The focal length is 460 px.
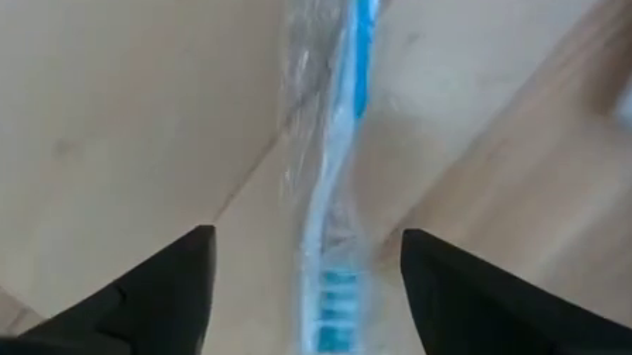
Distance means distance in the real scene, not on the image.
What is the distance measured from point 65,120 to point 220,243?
58mm

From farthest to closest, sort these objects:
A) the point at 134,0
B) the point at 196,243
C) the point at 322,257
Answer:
the point at 322,257, the point at 134,0, the point at 196,243

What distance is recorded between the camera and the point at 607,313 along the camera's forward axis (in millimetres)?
151

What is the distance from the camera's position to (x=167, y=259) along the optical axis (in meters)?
0.083

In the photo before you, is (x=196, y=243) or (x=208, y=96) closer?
(x=196, y=243)

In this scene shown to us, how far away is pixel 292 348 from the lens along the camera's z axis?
0.483 feet

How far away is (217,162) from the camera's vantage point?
131 millimetres

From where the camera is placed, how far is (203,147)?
0.130m

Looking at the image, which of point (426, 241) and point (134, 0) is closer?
point (426, 241)

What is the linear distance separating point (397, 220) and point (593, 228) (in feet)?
0.189

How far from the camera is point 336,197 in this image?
13.6 centimetres

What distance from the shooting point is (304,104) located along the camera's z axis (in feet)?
0.424

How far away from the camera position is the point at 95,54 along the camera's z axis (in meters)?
0.122

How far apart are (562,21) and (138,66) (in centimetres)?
11.6

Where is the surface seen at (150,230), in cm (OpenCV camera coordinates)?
(-5.0, 1.6, 13.5)

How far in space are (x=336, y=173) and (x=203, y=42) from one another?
5.3 cm

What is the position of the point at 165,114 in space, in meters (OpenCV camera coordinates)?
(-0.043, -0.018, 0.127)

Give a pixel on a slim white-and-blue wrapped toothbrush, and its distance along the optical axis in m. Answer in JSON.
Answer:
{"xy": [339, 137], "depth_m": 0.132}
